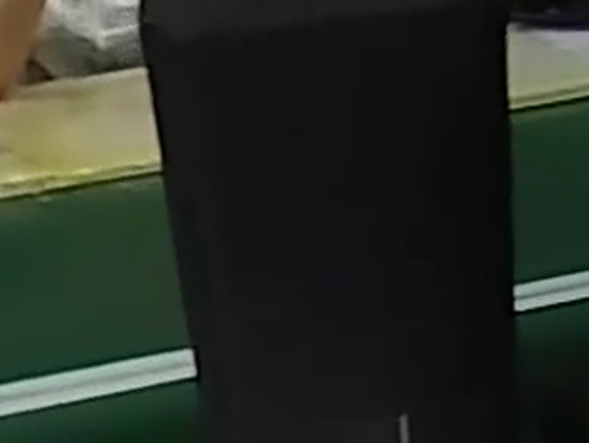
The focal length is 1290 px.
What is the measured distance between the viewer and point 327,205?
0.530 metres

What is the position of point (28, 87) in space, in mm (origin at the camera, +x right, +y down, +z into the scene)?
(-332, -166, 1621)

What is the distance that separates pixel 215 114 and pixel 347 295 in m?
0.104

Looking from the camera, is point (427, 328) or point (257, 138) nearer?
point (257, 138)

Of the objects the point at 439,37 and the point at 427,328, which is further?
the point at 427,328

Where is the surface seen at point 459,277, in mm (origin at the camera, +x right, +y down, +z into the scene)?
(71, 24, 555)

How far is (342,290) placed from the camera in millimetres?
547

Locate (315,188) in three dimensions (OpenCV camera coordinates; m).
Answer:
(0.008, -0.013, 0.525)

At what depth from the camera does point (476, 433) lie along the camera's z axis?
586mm

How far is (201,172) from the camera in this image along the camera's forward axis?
20.05 inches

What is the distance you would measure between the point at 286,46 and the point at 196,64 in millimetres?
35

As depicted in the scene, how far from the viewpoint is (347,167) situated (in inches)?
20.68

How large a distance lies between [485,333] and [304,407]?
8.6 cm

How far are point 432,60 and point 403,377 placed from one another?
0.468 ft

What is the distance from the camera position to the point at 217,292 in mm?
531

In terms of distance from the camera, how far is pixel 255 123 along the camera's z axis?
19.78 inches

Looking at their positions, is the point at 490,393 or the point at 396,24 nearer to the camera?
the point at 396,24

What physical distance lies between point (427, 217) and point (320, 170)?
0.168 ft

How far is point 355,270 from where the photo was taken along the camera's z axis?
0.545 metres

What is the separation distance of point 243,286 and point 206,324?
0.025 metres

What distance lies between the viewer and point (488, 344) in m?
0.567
